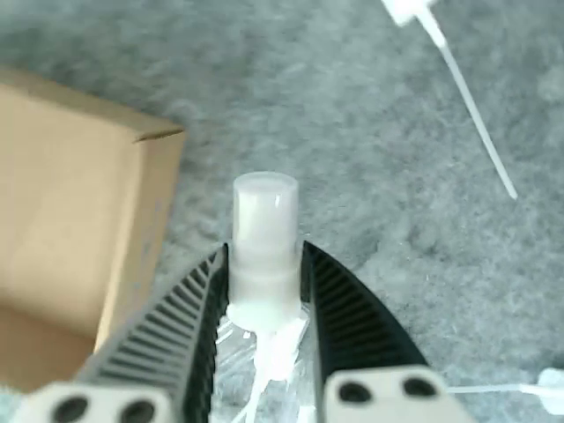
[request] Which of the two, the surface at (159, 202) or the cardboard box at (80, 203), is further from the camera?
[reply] cardboard box at (80, 203)
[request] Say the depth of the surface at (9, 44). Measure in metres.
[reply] 0.221
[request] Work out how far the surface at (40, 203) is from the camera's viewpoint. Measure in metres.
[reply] 0.240
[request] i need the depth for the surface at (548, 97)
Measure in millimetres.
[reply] 191
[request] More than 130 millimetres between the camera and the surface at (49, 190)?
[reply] yes
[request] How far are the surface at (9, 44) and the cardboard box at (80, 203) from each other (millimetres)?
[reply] 96
